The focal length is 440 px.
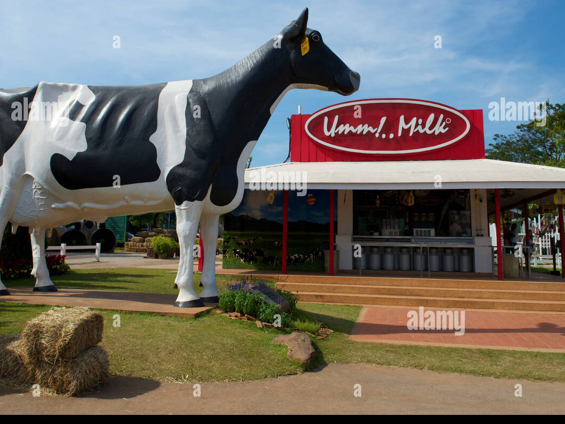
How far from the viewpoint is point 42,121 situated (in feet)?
22.0

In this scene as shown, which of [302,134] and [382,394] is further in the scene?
[302,134]

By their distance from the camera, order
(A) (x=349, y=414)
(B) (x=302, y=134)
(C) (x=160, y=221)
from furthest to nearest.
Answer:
1. (C) (x=160, y=221)
2. (B) (x=302, y=134)
3. (A) (x=349, y=414)

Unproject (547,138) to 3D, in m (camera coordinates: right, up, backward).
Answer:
(23.92, 6.68, -39.96)

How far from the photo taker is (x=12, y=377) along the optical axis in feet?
13.4

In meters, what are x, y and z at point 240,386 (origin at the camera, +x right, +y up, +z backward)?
(-0.41, -1.72, -4.36)

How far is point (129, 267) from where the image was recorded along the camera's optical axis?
15.6 meters

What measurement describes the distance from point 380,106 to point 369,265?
18.0 ft

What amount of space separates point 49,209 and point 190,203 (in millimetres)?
2566

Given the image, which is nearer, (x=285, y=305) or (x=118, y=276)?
(x=285, y=305)

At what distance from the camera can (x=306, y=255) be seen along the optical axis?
564 inches

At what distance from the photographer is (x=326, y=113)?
51.0ft

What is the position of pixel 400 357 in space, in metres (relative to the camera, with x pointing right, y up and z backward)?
(1.55, -1.92, -5.84)

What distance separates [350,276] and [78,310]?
28.4ft

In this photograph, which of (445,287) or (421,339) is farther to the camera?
(445,287)

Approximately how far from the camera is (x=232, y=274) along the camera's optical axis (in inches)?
516

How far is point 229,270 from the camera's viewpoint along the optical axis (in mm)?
14154

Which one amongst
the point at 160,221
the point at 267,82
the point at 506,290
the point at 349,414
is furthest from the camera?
the point at 160,221

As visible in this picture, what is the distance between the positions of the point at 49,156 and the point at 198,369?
4.08 metres

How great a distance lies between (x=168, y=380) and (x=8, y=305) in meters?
3.36

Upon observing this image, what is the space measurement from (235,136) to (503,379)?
179 inches

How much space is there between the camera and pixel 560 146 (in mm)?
30464

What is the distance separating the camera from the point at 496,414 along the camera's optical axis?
3912mm
